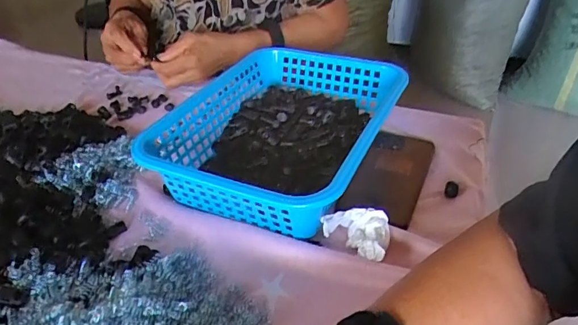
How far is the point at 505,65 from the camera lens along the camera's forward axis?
1591 mm

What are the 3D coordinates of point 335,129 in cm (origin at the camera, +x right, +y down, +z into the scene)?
(5.6, -4.1, 53.7)

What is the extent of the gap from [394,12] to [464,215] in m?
1.488

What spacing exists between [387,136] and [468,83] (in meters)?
1.180

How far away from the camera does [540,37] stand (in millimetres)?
1517

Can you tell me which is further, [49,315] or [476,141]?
[476,141]

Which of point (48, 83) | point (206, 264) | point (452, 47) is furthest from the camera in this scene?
point (452, 47)

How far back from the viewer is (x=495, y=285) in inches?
12.13

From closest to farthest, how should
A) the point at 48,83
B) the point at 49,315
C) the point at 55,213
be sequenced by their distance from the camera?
the point at 49,315
the point at 55,213
the point at 48,83

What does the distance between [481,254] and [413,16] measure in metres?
1.783

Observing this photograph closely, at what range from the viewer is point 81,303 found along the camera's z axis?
354mm

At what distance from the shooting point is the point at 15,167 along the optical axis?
472 millimetres

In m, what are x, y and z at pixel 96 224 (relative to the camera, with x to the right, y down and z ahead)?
(-0.197, 0.063, 0.453)

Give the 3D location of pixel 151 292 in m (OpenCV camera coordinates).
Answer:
(-0.113, 0.107, 0.361)

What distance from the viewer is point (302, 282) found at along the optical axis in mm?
392

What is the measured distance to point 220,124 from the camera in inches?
21.60

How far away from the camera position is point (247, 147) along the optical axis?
0.524 metres

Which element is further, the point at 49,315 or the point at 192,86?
the point at 192,86

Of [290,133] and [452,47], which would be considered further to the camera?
[452,47]

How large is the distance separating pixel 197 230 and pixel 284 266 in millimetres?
100

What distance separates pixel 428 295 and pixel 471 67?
1438mm

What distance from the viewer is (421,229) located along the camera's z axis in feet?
1.459

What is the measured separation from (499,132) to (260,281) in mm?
1443
